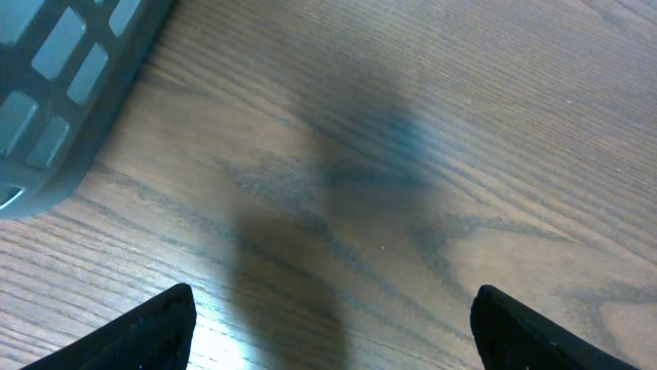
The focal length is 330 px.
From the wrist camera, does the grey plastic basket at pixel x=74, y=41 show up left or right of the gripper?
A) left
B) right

A)

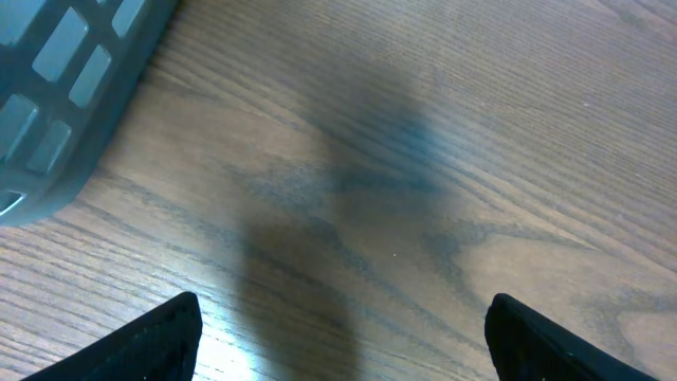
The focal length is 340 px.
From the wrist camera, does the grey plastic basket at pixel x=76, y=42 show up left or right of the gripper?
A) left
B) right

A)

